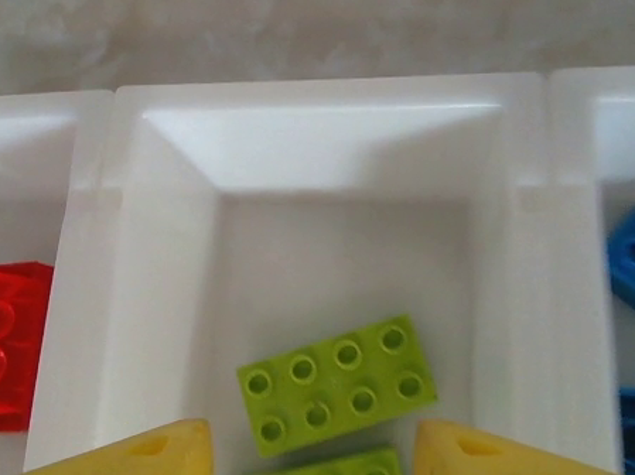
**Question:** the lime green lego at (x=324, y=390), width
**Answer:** 31mm

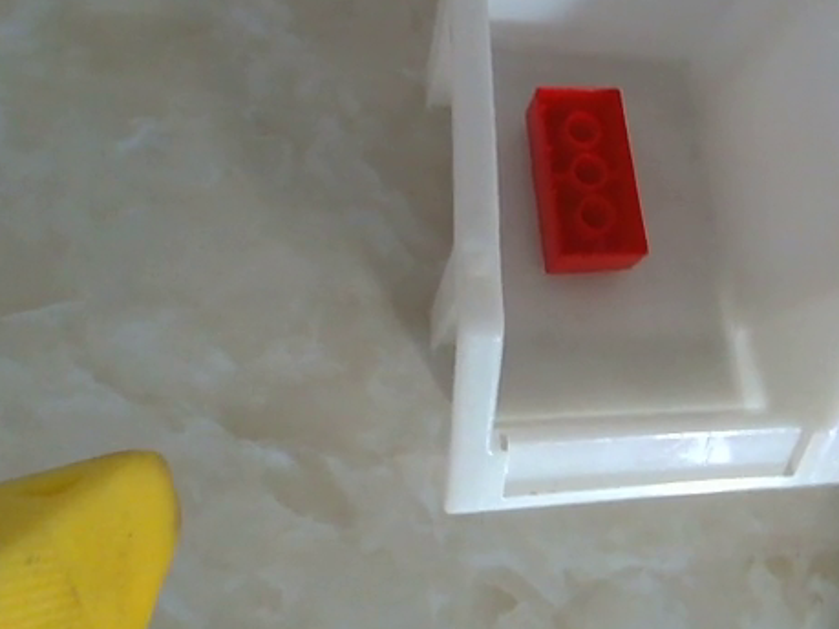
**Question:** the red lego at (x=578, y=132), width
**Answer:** 35mm

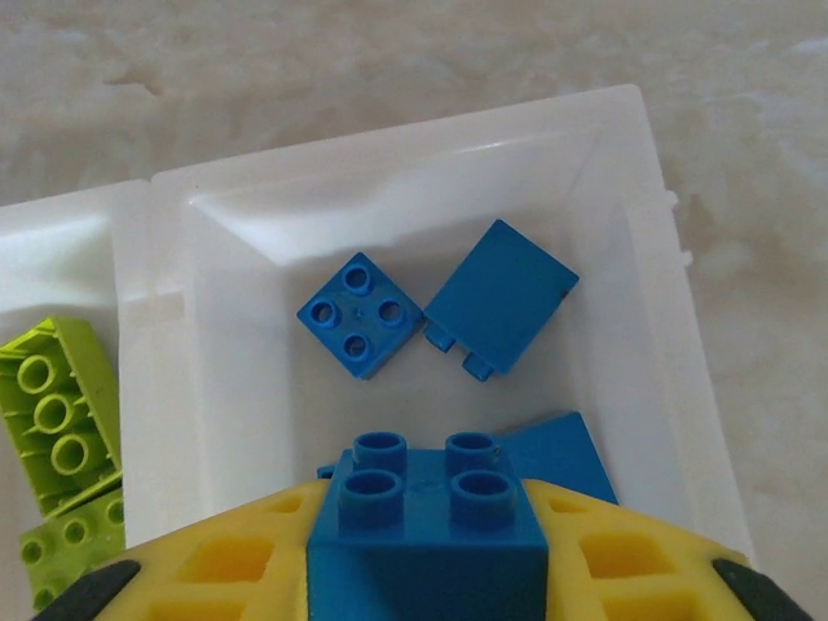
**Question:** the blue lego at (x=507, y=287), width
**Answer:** 31mm

